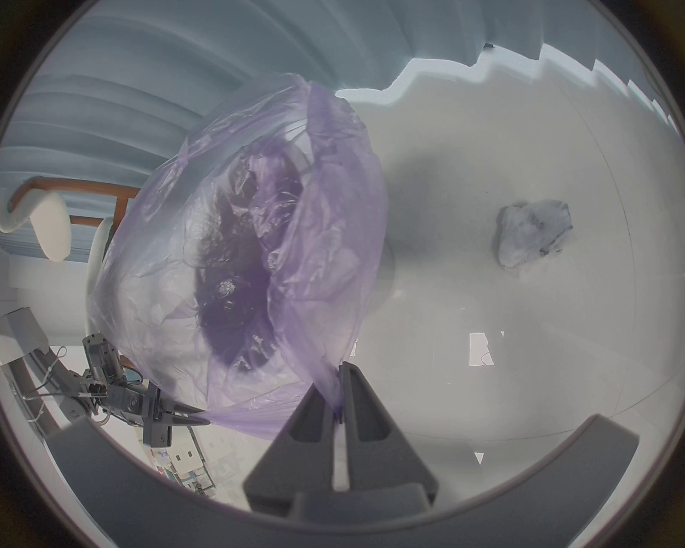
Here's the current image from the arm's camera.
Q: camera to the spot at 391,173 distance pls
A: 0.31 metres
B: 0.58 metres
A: A
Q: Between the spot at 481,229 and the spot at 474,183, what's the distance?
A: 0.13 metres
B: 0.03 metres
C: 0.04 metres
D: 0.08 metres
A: D
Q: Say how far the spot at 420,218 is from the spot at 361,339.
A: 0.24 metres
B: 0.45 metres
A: A
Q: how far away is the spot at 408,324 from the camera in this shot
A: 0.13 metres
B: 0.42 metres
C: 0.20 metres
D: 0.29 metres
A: D
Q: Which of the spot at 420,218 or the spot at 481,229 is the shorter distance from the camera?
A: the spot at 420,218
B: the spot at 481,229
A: B
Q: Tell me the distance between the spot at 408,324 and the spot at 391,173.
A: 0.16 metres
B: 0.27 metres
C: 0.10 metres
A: B
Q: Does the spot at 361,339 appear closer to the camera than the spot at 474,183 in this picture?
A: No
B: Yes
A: A
